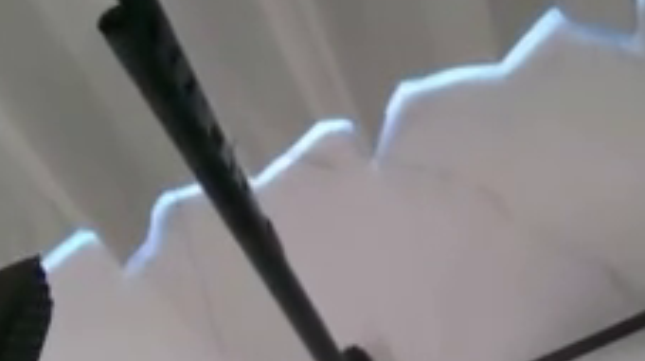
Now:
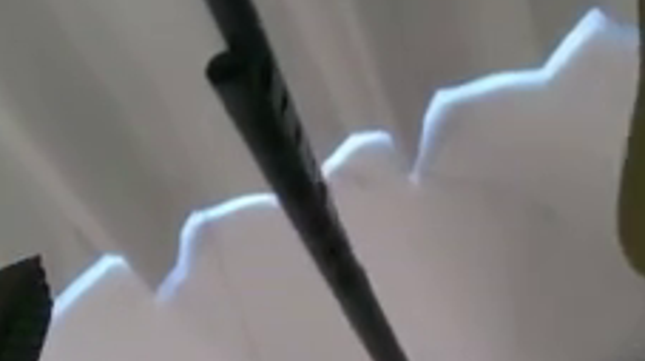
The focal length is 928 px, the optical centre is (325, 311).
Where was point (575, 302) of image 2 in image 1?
[515, 284]
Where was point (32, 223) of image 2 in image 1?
[8, 196]
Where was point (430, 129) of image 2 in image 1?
[392, 119]
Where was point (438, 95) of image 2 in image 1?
[402, 87]
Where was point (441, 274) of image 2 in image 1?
[392, 255]
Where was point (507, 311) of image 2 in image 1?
[451, 291]
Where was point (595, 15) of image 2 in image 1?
[553, 14]
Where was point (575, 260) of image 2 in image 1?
[518, 244]
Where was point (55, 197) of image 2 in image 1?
[28, 169]
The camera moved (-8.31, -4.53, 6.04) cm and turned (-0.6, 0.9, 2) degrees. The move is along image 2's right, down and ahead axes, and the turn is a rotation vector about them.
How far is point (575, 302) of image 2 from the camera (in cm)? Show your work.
Match in image 1: (515, 284)
Lens distortion: small
With the camera's turn undone = (515, 284) rotated by (0.6, -0.9, -2) degrees = (499, 268)
Disparity in x = 499 - 575 = -76 px
Pixels from centre = 499 - 325 = 174 px
Depth = (focal length * move right - pixels from centre * move ahead) / disparity = (928 * (-8.31) - 174 * 6.04) / (-76) = (-7711.68 - 1050.96) / (-76) = -8762.64 / (-76) = 115.3 cm
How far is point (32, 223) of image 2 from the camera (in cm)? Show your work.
Match in image 1: (8, 196)
Lens distortion: small
With the camera's turn undone = (8, 196) rotated by (0.6, -0.9, -2) degrees = (-13, 197)
Disparity in x = -13 - 32 = -45 px
Pixels from centre = -13 - 325 = -338 px
Depth = (focal length * move right - pixels from centre * move ahead) / disparity = (928 * (-8.31) - (-338) * 6.04) / (-45) = (-7711.68 - (-2041.52)) / (-45) = -5670.16 / (-45) = 126.0 cm
